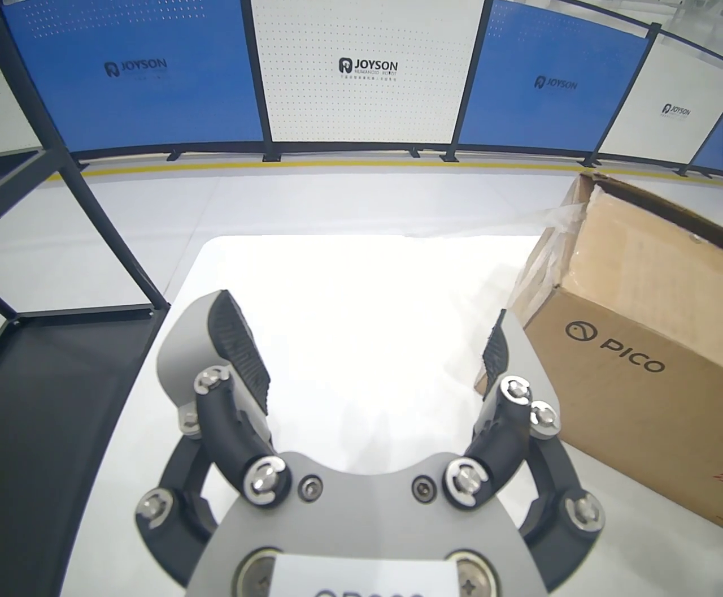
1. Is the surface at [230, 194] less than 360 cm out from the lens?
Yes.
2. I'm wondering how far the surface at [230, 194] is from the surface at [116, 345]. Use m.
About 1.559 m.
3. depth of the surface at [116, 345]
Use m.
About 0.532 m.
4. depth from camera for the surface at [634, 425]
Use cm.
About 20.2 cm.
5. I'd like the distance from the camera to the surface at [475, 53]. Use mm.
About 1879 mm.
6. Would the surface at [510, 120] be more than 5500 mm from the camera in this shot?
No.
